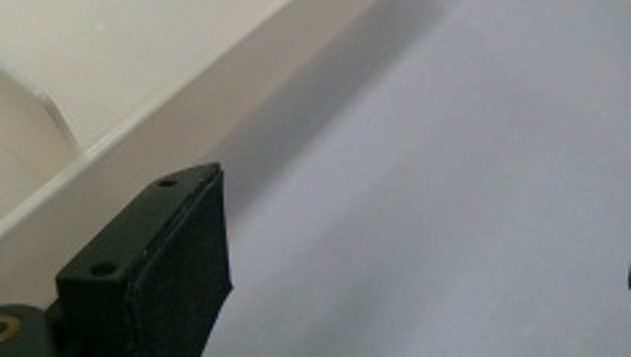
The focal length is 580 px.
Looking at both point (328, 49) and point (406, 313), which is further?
point (328, 49)

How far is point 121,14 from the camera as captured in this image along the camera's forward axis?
0.706ft

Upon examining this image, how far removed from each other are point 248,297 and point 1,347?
4.06 inches

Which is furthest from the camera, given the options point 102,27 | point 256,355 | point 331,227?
point 102,27

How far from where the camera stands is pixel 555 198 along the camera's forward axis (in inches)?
7.53

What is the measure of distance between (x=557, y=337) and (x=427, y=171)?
0.067 meters

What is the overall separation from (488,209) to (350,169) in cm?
4.8

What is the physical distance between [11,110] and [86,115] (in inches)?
2.17

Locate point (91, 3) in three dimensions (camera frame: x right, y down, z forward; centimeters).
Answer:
(-7.9, -6.2, 21.6)

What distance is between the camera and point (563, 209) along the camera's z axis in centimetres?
19.0

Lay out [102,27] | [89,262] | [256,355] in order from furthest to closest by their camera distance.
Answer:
[102,27]
[256,355]
[89,262]

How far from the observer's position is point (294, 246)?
17.7 cm

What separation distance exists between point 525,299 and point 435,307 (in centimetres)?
2.9

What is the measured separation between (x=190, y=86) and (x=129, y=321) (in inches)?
3.19

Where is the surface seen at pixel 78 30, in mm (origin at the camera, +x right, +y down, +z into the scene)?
(-81, -51, 210)

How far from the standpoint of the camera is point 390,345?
163 mm

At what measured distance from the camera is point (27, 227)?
12.2cm

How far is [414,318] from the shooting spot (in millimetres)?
168

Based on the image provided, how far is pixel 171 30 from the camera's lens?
0.214 metres

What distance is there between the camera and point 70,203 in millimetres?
130

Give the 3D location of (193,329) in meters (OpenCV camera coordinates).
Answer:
(-0.018, 0.022, 0.088)

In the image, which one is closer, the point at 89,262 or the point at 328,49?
the point at 89,262

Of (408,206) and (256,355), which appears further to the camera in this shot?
(408,206)
